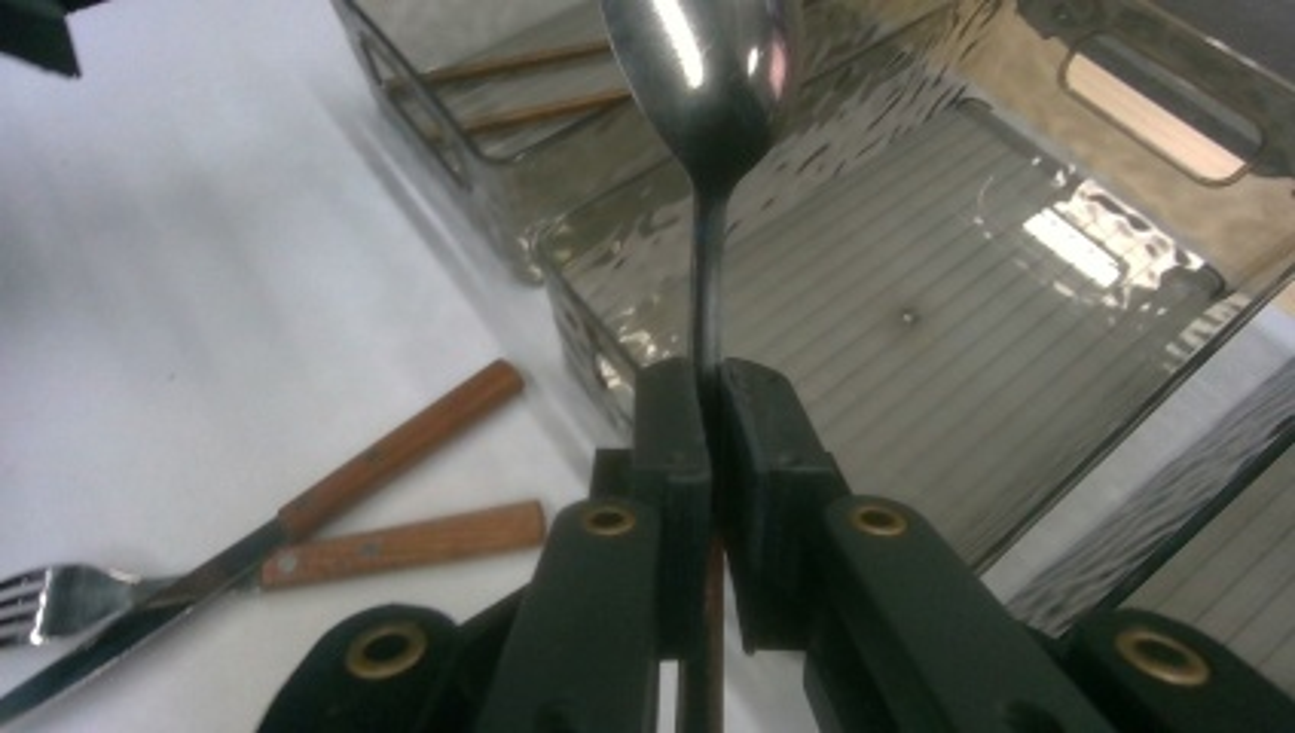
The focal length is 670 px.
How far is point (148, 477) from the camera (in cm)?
25.3
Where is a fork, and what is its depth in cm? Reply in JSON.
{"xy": [59, 600], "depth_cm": 21.7}
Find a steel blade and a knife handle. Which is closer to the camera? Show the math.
Steel blade: pixel (236, 563), depth ≈ 22.8 cm
Knife handle: pixel (493, 386), depth ≈ 25.8 cm
Compare the depths: 22.8 < 25.8
Closer to the camera: steel blade
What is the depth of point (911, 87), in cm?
29.8
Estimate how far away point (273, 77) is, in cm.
35.2
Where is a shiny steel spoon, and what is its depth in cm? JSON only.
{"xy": [704, 50], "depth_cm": 8.6}
